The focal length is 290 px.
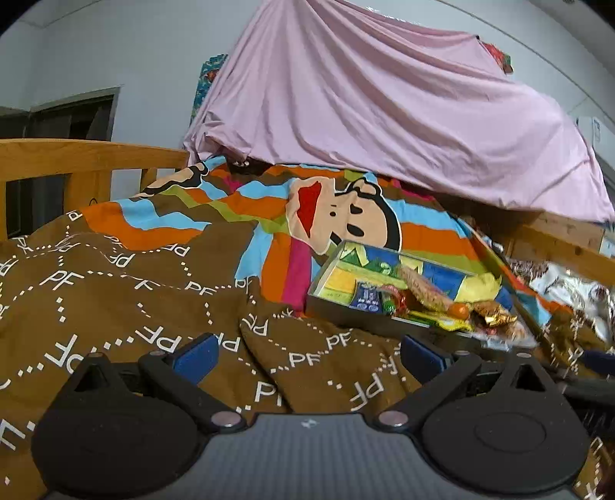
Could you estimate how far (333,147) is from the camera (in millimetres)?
825

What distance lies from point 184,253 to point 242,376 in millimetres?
174

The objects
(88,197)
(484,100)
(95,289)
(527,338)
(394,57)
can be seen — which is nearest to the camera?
(95,289)

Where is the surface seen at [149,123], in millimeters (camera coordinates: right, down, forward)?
(-736, -659, 1034)

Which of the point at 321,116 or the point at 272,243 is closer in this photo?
the point at 272,243

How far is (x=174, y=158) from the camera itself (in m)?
0.681

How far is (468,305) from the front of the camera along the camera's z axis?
1.271ft

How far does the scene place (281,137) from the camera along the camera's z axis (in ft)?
2.844

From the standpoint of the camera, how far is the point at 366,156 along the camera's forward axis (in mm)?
815

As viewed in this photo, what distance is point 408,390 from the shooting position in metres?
0.240

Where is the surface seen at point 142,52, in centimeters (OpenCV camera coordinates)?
(-82.3, -105.5, 91.2)

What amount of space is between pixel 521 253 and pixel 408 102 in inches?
24.08

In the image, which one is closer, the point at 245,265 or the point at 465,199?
the point at 245,265

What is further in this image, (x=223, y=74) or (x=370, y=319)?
(x=223, y=74)

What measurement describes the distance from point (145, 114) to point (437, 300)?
1.373 meters

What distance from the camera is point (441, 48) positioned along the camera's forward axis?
0.894 metres

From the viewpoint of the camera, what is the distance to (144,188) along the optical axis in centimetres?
53.2

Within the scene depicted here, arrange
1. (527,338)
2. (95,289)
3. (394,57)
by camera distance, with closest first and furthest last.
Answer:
1. (95,289)
2. (527,338)
3. (394,57)

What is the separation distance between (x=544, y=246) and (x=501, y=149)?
0.322 meters

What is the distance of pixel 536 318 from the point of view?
408 millimetres

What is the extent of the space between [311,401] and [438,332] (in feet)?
0.688

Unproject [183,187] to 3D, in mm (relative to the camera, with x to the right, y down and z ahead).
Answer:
(-280, -176, 568)

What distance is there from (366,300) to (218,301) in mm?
192
